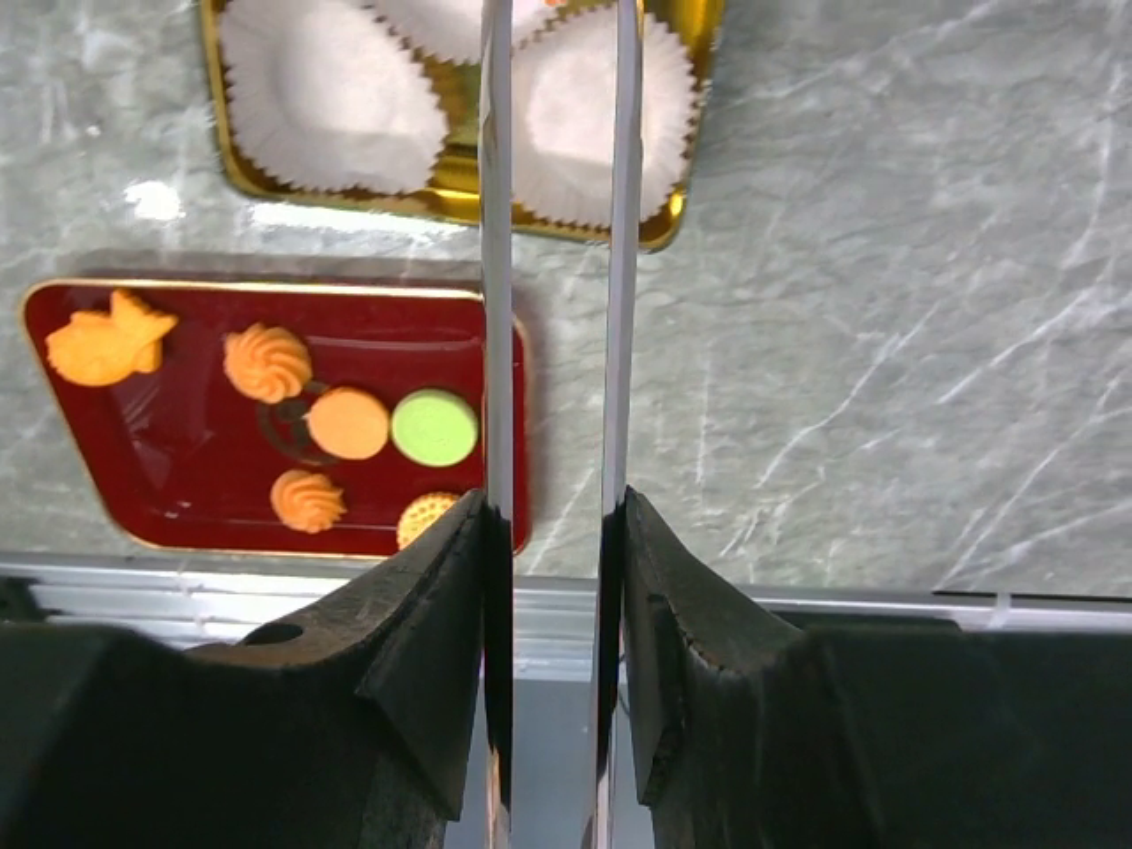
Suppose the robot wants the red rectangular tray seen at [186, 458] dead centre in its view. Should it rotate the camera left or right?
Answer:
left
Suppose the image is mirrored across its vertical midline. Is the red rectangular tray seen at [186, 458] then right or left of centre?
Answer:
right
